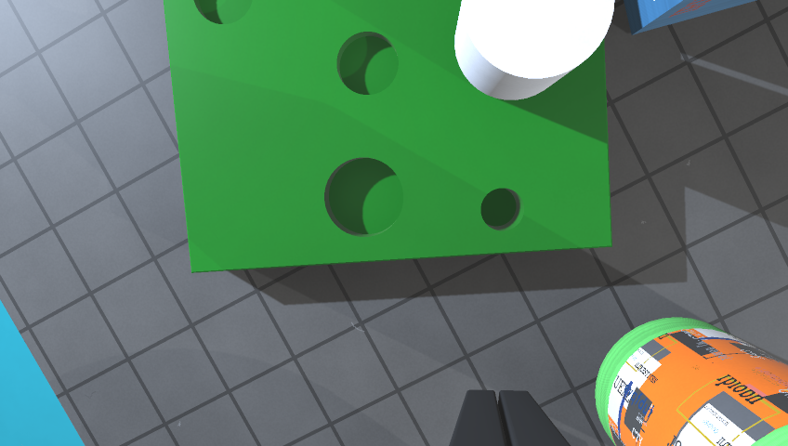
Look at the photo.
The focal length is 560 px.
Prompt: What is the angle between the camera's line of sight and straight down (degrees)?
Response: 6

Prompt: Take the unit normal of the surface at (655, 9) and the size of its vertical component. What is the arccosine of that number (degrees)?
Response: 90

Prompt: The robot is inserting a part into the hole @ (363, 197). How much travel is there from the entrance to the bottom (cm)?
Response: 0.8

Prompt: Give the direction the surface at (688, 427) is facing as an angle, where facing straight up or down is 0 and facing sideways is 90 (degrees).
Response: 90

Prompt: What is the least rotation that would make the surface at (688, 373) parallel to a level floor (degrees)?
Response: 90

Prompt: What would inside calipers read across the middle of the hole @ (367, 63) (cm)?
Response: 2.0

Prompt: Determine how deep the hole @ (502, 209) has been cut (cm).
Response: 1.6

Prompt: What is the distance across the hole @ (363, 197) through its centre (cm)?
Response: 2.6

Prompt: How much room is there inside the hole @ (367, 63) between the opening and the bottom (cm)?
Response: 0.6

